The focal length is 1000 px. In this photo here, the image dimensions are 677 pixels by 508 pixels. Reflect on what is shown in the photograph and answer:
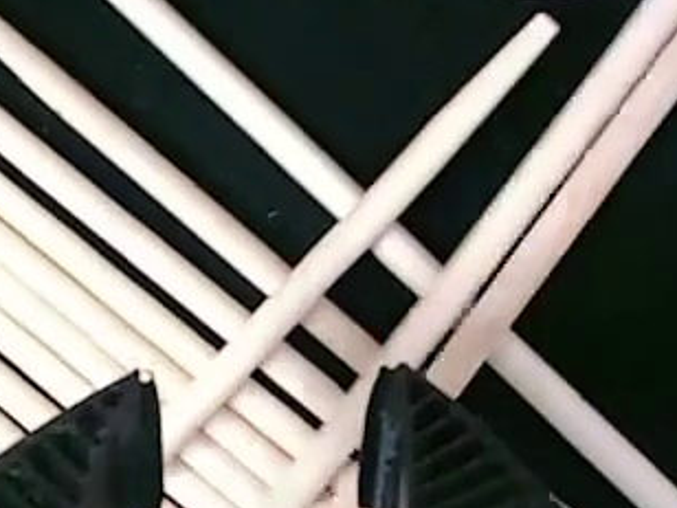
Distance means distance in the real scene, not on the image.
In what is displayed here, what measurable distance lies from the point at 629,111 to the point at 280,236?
0.174ft

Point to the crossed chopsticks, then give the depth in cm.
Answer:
(192, 293), 15.3 cm

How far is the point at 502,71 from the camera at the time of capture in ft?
0.483

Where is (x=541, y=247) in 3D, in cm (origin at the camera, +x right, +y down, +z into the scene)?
(2.9, -0.1, 14.8)

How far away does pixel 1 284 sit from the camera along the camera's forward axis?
6.16 inches

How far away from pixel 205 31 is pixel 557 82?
53mm

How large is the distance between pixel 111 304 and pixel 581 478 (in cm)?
7.6

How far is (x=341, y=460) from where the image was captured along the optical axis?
0.498 ft

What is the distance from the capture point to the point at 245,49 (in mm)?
154

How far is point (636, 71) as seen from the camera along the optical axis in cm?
14.6

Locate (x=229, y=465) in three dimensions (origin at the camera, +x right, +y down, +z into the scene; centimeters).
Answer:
(-1.7, 3.3, 15.3)

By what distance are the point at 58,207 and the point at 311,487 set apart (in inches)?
2.35

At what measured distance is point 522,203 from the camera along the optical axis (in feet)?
0.488

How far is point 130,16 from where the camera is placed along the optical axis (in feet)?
0.506

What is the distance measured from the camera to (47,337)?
15.6cm
